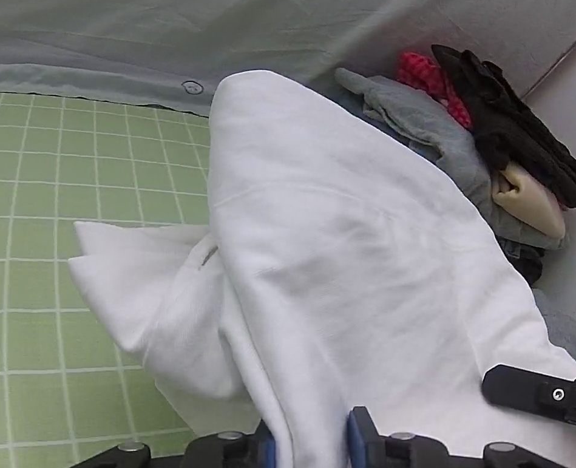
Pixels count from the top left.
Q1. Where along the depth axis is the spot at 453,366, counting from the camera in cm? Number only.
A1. 16.1

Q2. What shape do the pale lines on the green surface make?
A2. Squares in a grid

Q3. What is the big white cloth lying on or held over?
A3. The white cloth is over a green surface with a pale grid.

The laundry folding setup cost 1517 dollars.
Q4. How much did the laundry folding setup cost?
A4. The laundry folding setup cost 1517 dollars.

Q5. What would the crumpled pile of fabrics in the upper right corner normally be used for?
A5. Wearing as clothes

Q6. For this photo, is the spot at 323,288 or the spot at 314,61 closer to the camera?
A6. spot at 323,288

